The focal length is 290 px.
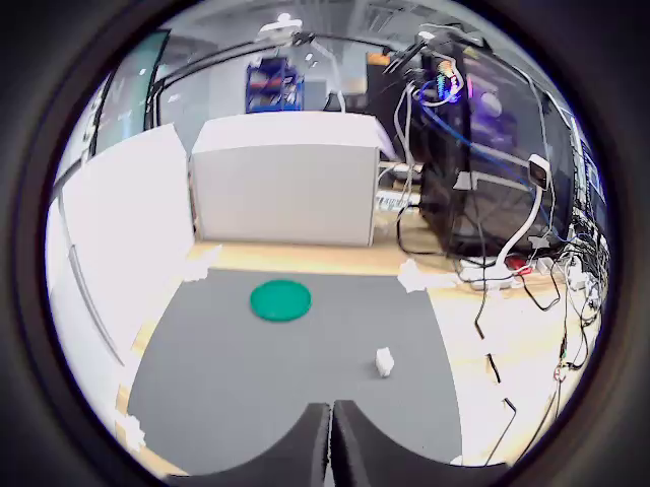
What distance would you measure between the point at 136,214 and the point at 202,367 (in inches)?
9.29

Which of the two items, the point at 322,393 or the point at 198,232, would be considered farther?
the point at 198,232

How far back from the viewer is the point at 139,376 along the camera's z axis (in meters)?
0.233

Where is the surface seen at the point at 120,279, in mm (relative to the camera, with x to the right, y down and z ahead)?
(-281, 38, 272)

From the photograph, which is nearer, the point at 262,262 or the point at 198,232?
the point at 262,262

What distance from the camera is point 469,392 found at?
24.3 cm

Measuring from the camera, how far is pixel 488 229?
1.513 feet

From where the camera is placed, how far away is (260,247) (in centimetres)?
52.2

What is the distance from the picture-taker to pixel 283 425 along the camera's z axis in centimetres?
22.3

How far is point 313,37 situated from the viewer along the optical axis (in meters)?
0.355

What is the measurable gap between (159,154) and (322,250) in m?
0.351

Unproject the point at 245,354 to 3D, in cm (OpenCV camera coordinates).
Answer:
(-9.6, 12.0, 30.4)

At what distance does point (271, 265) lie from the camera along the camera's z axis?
470 mm

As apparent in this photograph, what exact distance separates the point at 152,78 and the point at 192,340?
3.188 meters

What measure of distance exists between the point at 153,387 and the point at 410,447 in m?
0.296

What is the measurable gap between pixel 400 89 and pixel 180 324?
1.947 ft

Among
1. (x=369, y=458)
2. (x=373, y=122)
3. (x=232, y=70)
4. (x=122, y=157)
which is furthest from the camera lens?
(x=232, y=70)

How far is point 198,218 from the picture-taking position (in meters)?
0.522

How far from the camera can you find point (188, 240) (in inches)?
19.61

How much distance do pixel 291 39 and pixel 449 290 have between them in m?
0.525

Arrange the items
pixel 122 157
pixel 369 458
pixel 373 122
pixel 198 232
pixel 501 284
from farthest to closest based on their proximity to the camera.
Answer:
pixel 198 232
pixel 373 122
pixel 501 284
pixel 122 157
pixel 369 458

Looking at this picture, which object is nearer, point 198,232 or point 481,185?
point 481,185

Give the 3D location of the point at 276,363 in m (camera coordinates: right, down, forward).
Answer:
(-0.057, 0.126, 0.297)
